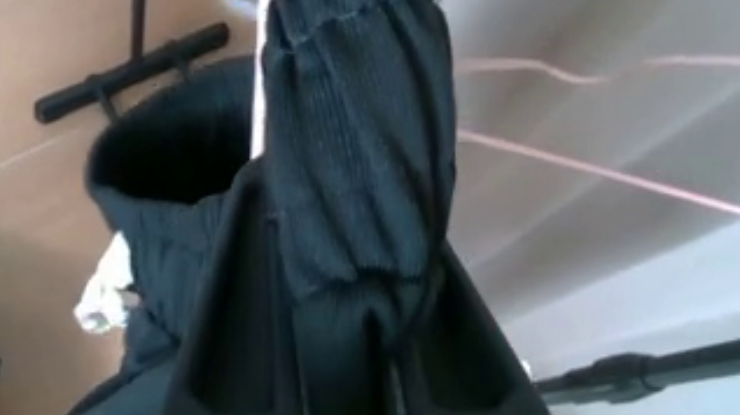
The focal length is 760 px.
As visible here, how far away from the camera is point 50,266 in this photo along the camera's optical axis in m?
1.201

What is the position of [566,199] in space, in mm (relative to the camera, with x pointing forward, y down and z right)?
(967, -10, 233)

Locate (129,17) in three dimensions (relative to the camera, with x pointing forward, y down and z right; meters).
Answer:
(1.366, -0.357, -0.453)

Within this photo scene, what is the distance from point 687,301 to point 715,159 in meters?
0.182

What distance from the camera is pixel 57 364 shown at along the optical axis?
1166mm

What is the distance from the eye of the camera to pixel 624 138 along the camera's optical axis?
0.850 metres

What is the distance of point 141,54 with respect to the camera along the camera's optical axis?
122.5 cm

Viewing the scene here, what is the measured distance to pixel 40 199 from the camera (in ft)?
4.020

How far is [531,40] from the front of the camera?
2.924 ft

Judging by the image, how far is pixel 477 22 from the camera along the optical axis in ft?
3.094

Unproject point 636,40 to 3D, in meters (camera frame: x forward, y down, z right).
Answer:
(0.776, -0.163, 0.253)

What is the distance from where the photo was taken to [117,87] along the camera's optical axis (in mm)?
1247

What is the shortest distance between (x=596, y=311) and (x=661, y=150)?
279mm

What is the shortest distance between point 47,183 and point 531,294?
2.643ft

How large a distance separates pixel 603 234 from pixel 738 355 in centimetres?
49.5

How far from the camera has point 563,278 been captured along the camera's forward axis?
104.2 cm
